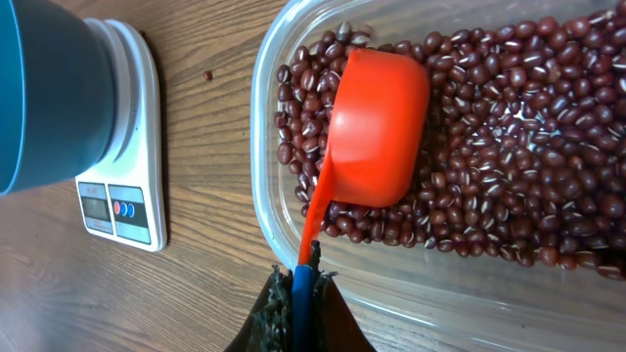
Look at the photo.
Prompt: What distance is point (20, 331) from the camera at?
a) 95.0 centimetres b) 153.0 centimetres c) 246.4 centimetres d) 59.0 centimetres
Response: d)

Prompt: Estimate the camera's range to point (205, 259).
a) 55.6 centimetres b) 114.4 centimetres c) 27.0 centimetres d) 13.1 centimetres
Response: c)

Prompt: Please report the distance between the lens and point (344, 23).
a) 12.2 centimetres b) 22.4 centimetres
Response: a)

Prompt: Can you see whether point (343, 316) or point (533, 66) is farther from the camera?
a) point (343, 316) b) point (533, 66)
Response: b)

Prompt: how far is it point (432, 121) to point (165, 46)
a) 25.8 centimetres b) 12.3 centimetres c) 5.8 centimetres
Response: a)

Prompt: What distance separates point (432, 121) from the camera?
a) 20.4 centimetres b) 13.8 centimetres c) 9.4 centimetres
Response: b)

Prompt: Measure how far point (205, 259) and point (344, 23) are from each other.
a) 39.1 centimetres b) 22.2 centimetres
Response: b)

Prompt: Is point (165, 46) at less than 50 centimetres from the camera?
a) Yes b) No
Response: a)

